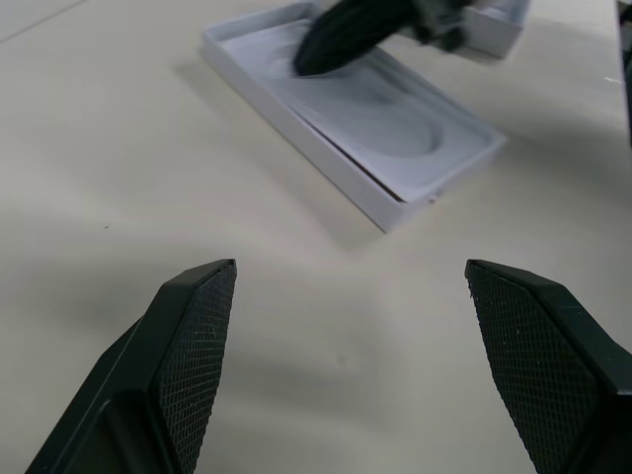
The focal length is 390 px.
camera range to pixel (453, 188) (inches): 8
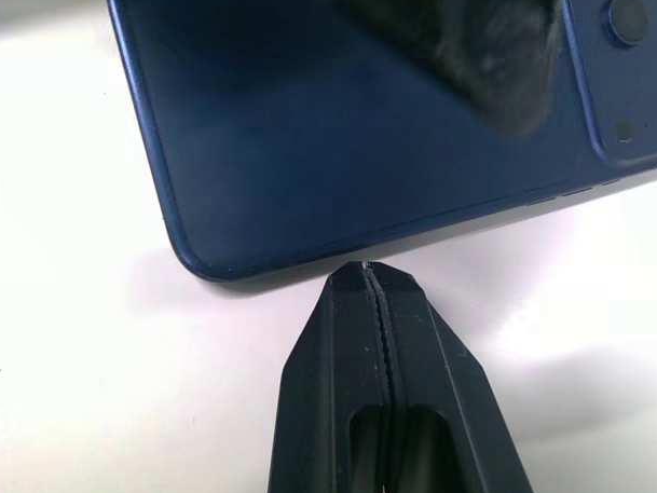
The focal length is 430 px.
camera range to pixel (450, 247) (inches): 4
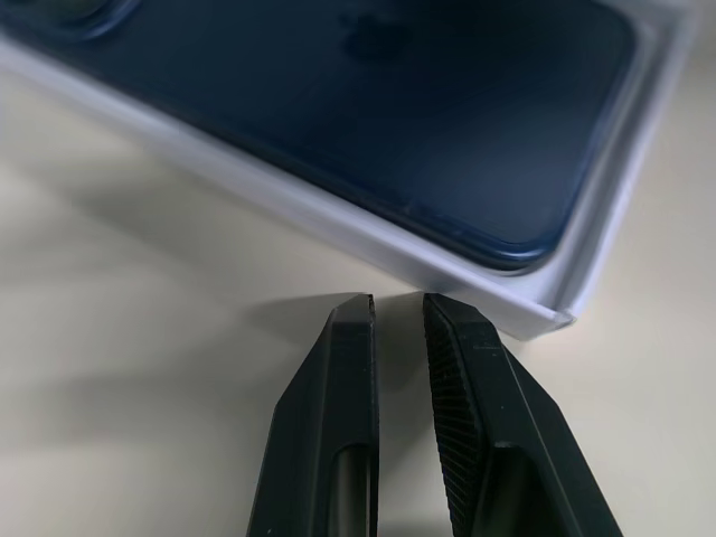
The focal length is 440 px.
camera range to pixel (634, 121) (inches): 4
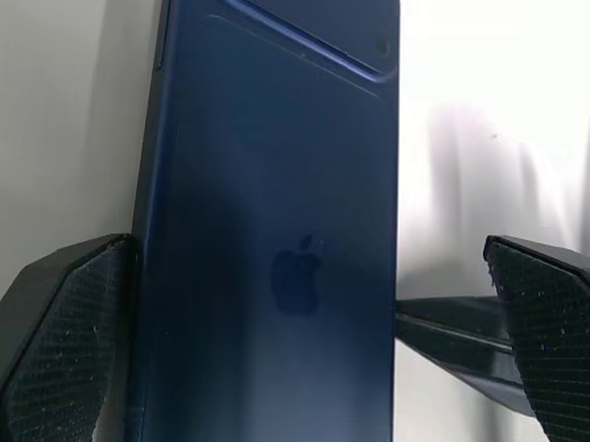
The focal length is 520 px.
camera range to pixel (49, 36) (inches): 4
